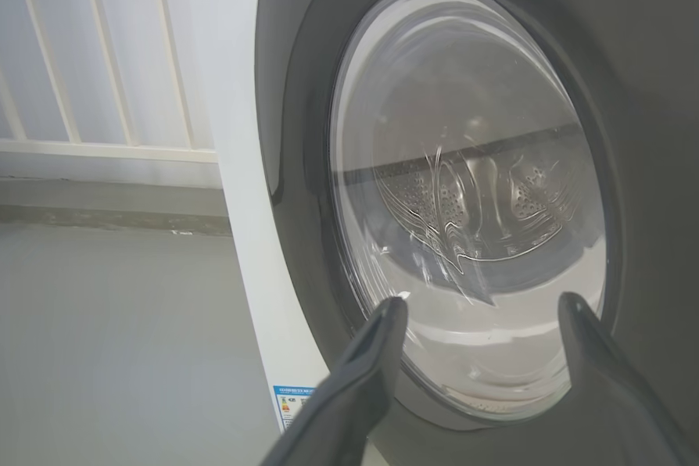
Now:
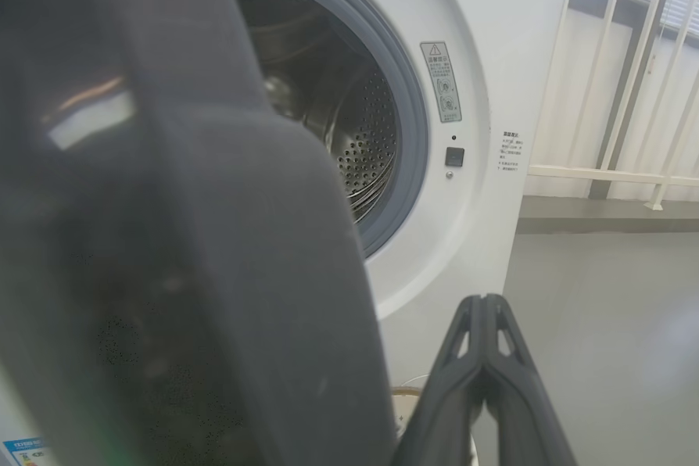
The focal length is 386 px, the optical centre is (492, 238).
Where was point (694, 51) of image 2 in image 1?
out of view
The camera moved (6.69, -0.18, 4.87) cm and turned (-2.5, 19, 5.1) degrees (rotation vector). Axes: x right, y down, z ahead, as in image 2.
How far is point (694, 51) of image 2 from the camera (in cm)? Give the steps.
Match in image 1: out of view, so can't triangulate
Estimated depth ≈ 137.5 cm
